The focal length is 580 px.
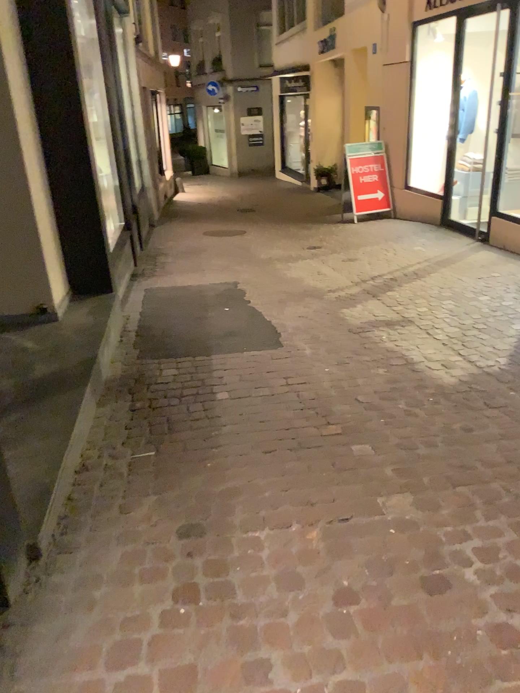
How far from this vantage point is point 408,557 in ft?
6.21

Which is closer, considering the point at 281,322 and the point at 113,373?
the point at 113,373

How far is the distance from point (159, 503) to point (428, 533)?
3.28ft

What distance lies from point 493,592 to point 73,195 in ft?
12.3

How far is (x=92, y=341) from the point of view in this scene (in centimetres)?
362

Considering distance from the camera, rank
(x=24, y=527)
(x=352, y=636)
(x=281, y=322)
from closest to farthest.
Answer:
(x=352, y=636) → (x=24, y=527) → (x=281, y=322)

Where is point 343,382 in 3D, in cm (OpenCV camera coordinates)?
(49, 25, 330)

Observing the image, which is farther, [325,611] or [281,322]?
[281,322]

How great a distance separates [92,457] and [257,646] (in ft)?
4.28

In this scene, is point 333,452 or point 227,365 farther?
point 227,365

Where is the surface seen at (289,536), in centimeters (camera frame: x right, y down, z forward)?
(11, 69, 201)

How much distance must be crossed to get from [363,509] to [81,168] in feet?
11.0

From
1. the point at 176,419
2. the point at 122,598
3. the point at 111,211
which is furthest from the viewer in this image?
the point at 111,211

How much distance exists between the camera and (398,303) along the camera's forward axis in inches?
186

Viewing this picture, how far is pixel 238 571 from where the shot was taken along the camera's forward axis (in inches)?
73.0

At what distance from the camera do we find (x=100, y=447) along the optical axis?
269 centimetres

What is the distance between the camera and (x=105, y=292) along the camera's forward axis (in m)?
4.53

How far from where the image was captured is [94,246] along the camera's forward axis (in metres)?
4.39

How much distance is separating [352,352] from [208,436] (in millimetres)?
1349

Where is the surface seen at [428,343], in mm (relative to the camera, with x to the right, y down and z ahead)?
(1118, 32, 3805)

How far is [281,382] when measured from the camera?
3.34m

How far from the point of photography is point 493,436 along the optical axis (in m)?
2.64

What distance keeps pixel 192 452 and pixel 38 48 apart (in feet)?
9.77
